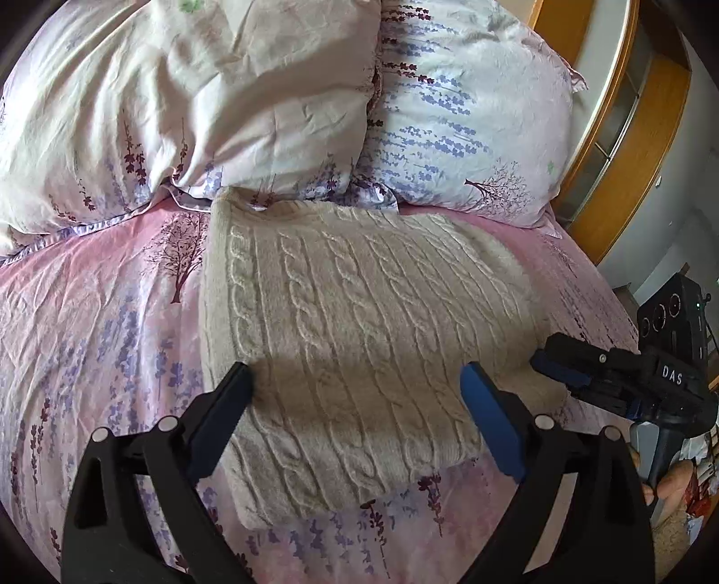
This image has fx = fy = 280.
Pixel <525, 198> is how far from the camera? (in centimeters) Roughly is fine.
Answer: 34 cm
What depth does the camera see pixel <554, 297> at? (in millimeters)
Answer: 303 mm
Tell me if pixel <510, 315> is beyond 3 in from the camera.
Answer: Yes
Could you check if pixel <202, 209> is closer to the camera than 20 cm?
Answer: No
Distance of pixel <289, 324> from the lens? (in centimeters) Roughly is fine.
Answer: 12 cm
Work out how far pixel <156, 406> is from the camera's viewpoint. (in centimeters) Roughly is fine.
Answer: 12 cm
